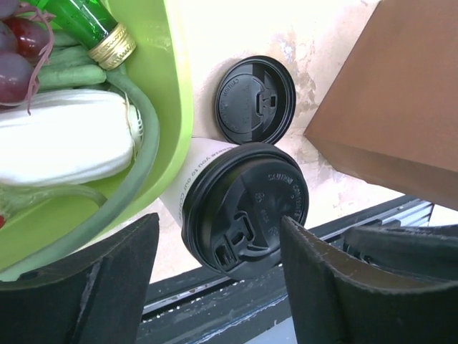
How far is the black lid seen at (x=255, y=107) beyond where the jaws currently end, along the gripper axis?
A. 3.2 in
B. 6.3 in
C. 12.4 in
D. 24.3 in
B
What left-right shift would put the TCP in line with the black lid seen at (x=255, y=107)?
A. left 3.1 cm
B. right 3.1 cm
B
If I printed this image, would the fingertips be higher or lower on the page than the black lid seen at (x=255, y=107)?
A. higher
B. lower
B
